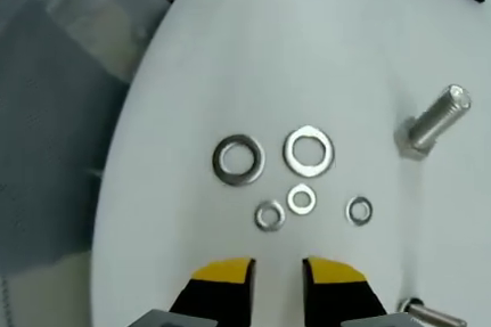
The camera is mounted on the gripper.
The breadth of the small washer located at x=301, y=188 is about 0.7 inches.
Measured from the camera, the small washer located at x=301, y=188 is 6.0 inches away.
